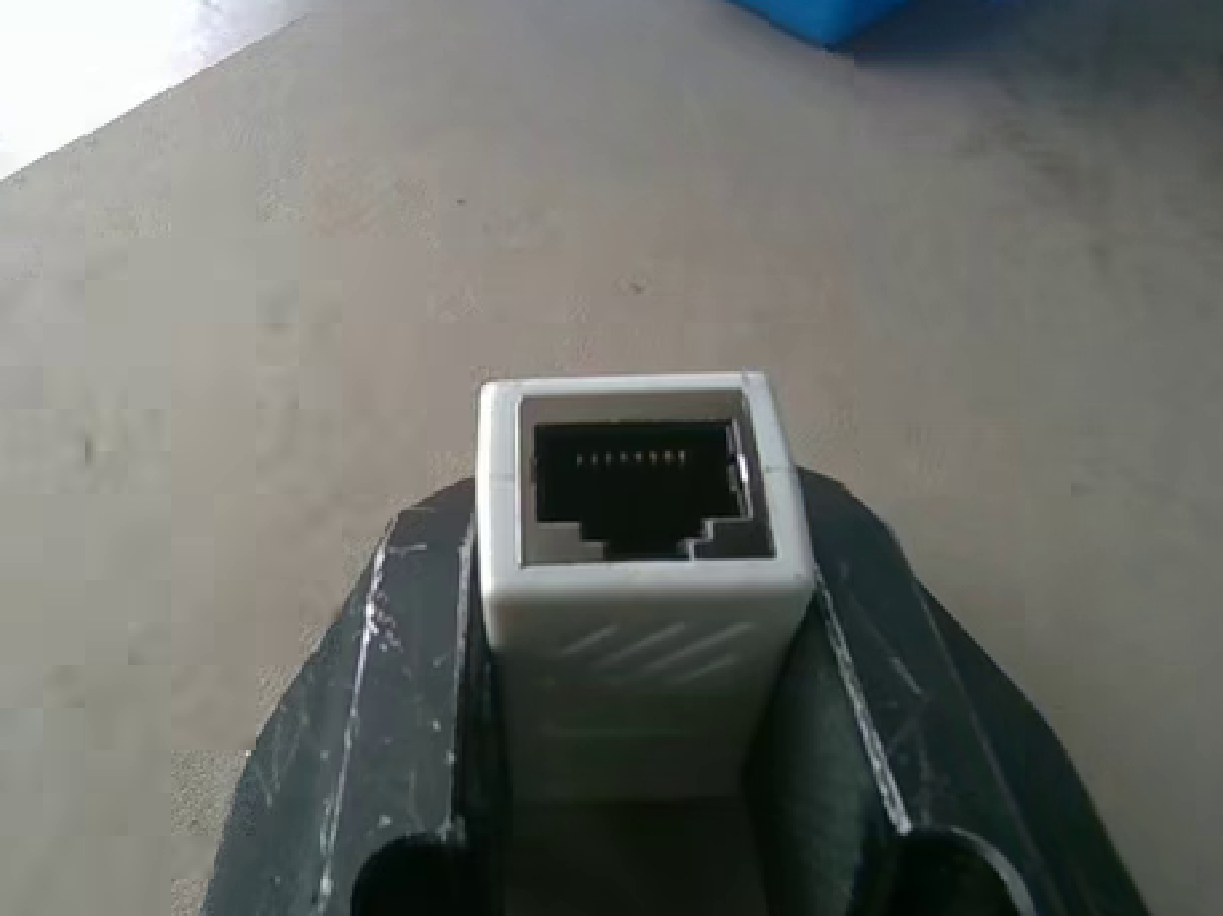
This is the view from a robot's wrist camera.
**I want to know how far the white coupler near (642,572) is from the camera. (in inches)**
2.7 inches or so.

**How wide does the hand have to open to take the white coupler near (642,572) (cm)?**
2.1 centimeters or so.

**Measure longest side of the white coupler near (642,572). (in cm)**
I'd guess 3.5 centimeters.

